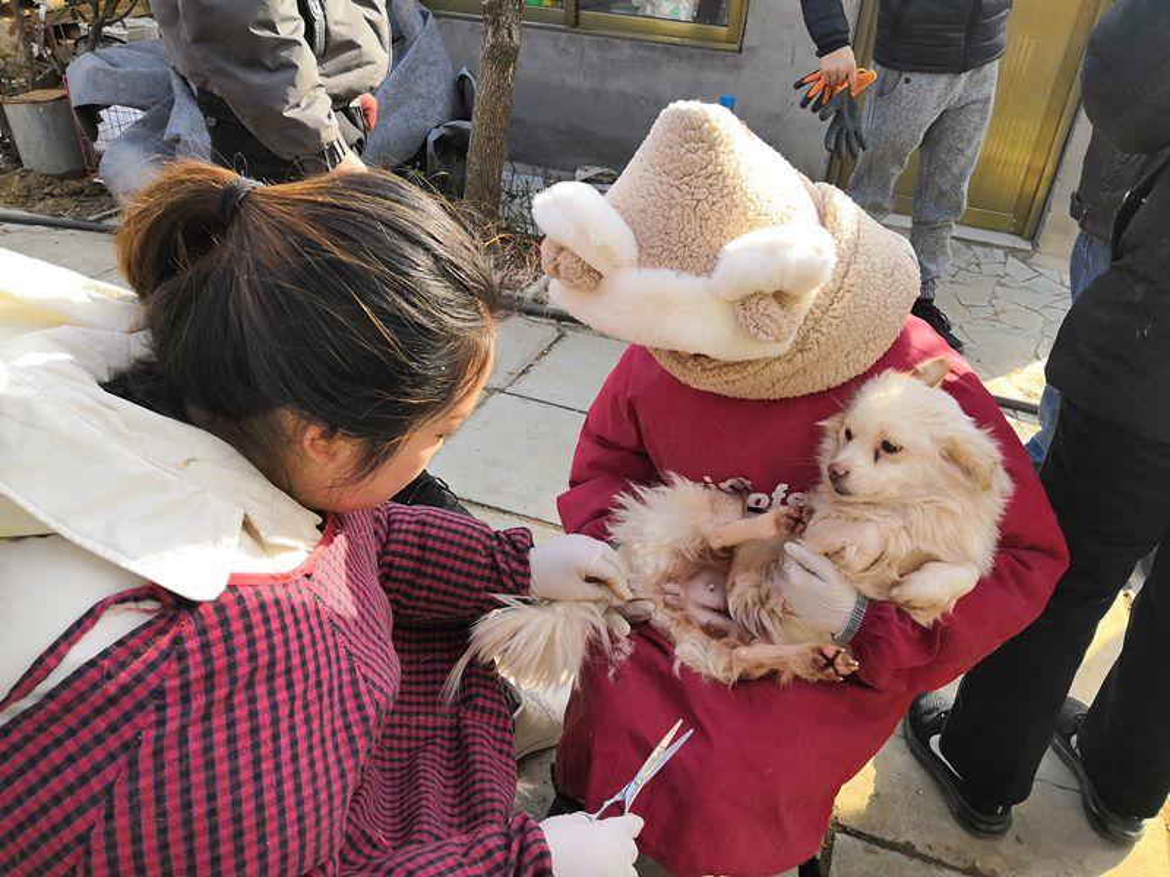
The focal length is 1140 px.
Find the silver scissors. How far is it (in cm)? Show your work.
Pixel: (647, 771)
Edges: (595, 820), (692, 728)
Apparent size = √((692 - 595)² + (820 - 728)²) = 134 px
Actual size ≈ 12.8 cm
Distance from the camera = focal length × actual size / apparent size = 1140 × 12.8 / 134 = 108.9 cm
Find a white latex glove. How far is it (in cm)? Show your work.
Pixel: (578, 570)
Edges: (528, 560), (626, 579)
Apparent size = √((626 - 528)² + (579 - 560)²) = 100 px
Actual size ≈ 10.8 cm
Distance from the camera = focal length × actual size / apparent size = 1140 × 10.8 / 100 = 123.1 cm
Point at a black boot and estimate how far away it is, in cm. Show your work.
Pixel: (944, 773)
Edges: (911, 703), (990, 836)
Apparent size = √((990 - 911)² + (836 - 703)²) = 155 px
Actual size ≈ 19.6 cm
Distance from the camera = focal length × actual size / apparent size = 1140 × 19.6 / 155 = 144.2 cm
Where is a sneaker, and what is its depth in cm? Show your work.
Pixel: (1088, 794)
Edges: (1061, 708), (1122, 845)
Apparent size = √((1122 - 1061)² + (845 - 708)²) = 150 px
Actual size ≈ 18.7 cm
Distance from the camera = focal length × actual size / apparent size = 1140 × 18.7 / 150 = 142.1 cm
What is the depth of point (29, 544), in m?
0.893
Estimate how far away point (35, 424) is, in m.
0.884
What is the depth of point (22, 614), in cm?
87.3
